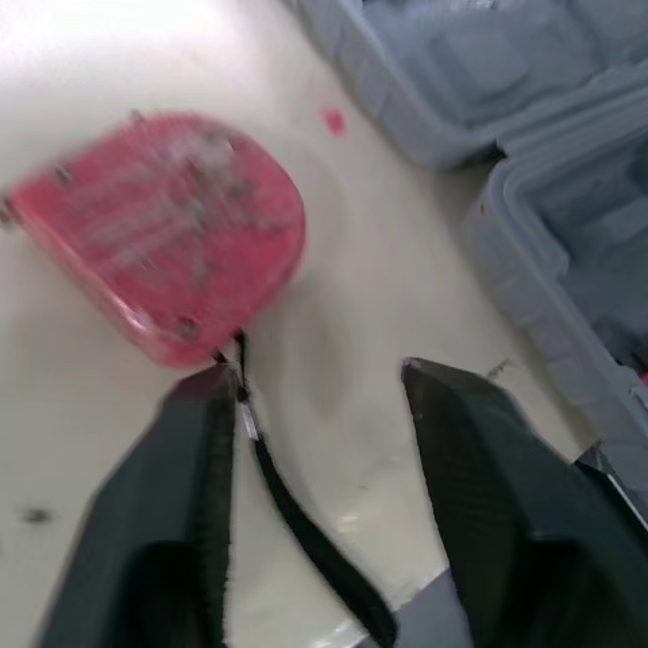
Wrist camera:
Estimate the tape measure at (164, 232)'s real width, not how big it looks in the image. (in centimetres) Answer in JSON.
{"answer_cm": 5.4}
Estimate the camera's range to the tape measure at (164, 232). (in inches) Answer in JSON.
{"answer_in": 4.6}
